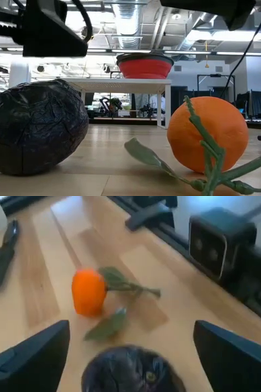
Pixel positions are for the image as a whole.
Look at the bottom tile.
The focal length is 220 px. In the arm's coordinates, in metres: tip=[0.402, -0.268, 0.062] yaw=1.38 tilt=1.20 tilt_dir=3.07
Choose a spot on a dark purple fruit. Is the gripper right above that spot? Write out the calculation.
Dark purple fruit: pixel (131, 377)
Where the gripper would land: (145, 351)
Gap right in the image ~ -0.008 m
Gap up in the image ~ -0.015 m
Image right, in the arm's axes = (cos(yaw), sin(yaw)) = (cos(1.38), sin(1.38)) = (0.190, 0.982)
Image up, in the arm's axes = (-sin(yaw), cos(yaw)) = (-0.982, 0.190)
Move = gap right * image right + gap up * image up = -0.008 * (0.190, 0.982) + (-0.015) * (-0.982, 0.190) = (0.013, -0.011) m
New position = tip + move = (0.402, -0.268) + (0.013, -0.011) = (0.415, -0.279) m
Distance to move = sqrt(0.013**2 + (-0.011)**2) = 0.017 m
Lined up (within 0.02 m)? 0.017 < 0.02, so yes
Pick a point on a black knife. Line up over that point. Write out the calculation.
Black knife: pixel (1, 256)
Where the gripper would land: (145, 351)
Gap right in the image ~ -0.207 m
Gap up in the image ~ 0.216 m
Image right, in the arm's axes = (cos(yaw), sin(yaw)) = (cos(1.38), sin(1.38)) = (0.190, 0.982)
Image up, in the arm's axes = (-sin(yaw), cos(yaw)) = (-0.982, 0.190)
Move = gap right * image right + gap up * image up = -0.207 * (0.190, 0.982) + 0.216 * (-0.982, 0.190) = (-0.251, -0.162) m
New position = tip + move = (0.402, -0.268) + (-0.251, -0.162) = (0.151, -0.430) m
Distance to move = sqrt((-0.251)**2 + (-0.162)**2) = 0.299 m
Already lined up (within 0.02 m)? 0.299 >= 0.02, so no
